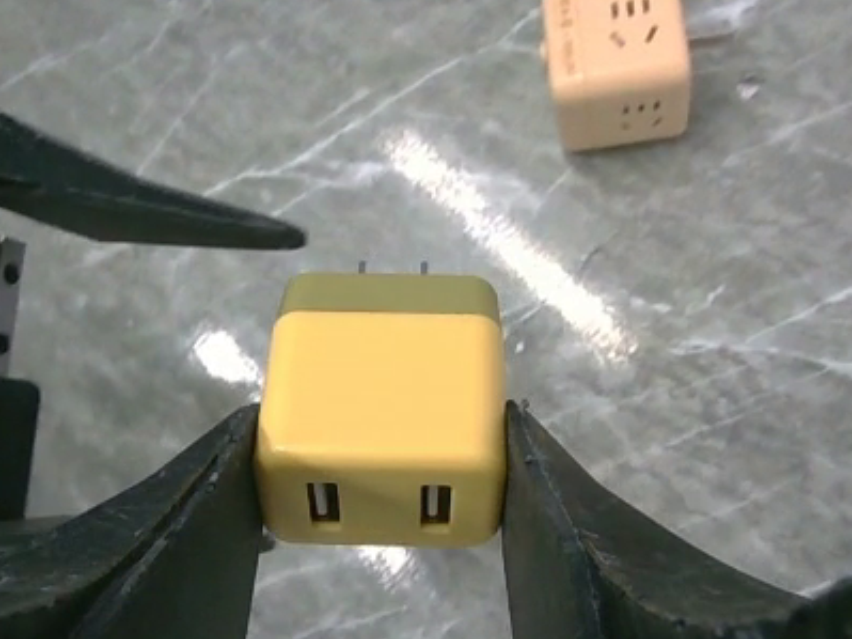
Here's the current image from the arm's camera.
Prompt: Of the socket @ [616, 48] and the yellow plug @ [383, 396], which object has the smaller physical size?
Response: The yellow plug.

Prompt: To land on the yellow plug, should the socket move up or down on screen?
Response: Down.

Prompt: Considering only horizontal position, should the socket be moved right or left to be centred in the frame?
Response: Left.

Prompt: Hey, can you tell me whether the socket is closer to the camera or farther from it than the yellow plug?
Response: Farther.

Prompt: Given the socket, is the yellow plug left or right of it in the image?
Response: Left.

